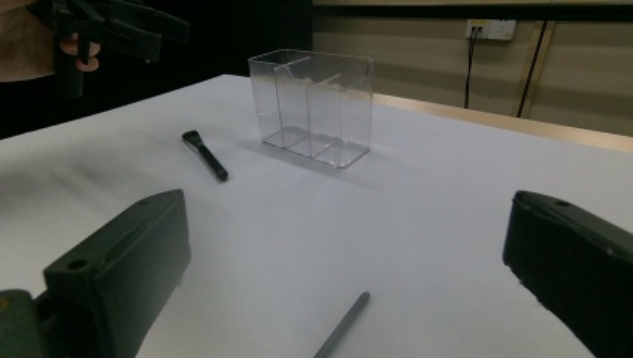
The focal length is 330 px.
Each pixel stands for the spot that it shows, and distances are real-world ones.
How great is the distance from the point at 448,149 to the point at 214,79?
1.667 feet

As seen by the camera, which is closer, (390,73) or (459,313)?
(459,313)

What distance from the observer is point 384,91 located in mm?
1650

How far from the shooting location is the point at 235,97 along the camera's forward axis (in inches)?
22.10

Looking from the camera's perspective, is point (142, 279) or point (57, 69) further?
point (57, 69)

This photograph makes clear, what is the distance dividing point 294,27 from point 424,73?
62.7cm

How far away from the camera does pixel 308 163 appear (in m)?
0.352

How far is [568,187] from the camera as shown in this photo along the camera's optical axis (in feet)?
0.940

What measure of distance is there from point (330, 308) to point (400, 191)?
137 millimetres

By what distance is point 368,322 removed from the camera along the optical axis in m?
0.188

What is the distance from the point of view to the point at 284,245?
0.248 metres

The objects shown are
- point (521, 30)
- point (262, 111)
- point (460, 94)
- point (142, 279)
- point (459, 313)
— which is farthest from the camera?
point (460, 94)

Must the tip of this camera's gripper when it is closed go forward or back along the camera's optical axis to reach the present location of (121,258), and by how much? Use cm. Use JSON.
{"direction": "back", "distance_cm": 5.2}

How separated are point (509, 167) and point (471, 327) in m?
0.198

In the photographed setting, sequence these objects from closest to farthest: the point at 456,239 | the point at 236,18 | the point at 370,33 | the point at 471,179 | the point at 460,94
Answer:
1. the point at 456,239
2. the point at 471,179
3. the point at 236,18
4. the point at 460,94
5. the point at 370,33

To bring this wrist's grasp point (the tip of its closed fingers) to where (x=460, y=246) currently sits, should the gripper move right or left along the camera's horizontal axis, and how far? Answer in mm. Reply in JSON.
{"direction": "right", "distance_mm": 96}

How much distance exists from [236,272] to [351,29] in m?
1.603

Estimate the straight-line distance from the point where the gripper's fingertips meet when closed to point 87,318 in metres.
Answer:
0.077

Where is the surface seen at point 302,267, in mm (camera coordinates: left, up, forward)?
(10, -63, 227)

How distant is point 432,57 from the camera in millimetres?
1436

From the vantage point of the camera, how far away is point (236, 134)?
42.7 centimetres

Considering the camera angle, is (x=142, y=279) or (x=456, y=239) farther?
(x=456, y=239)

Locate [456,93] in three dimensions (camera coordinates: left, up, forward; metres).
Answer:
(-0.626, 0.379, 1.445)

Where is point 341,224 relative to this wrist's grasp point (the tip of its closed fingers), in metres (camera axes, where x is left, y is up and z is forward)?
(-0.012, -0.031, 0.152)

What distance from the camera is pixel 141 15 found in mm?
342

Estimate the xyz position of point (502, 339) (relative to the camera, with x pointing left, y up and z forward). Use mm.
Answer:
(-101, -88, 175)

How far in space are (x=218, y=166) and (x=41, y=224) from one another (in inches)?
6.38
